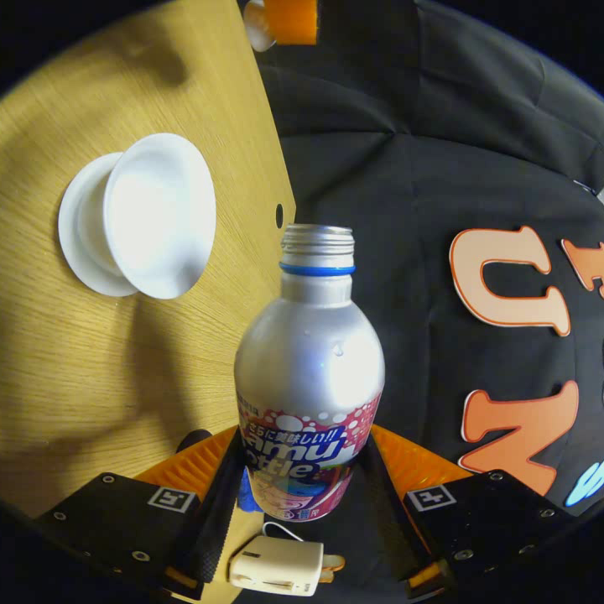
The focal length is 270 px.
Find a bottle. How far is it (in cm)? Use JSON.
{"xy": [309, 370], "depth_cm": 8.6}
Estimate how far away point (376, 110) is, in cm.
54.1
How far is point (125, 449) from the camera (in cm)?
15.2
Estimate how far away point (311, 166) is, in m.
0.623
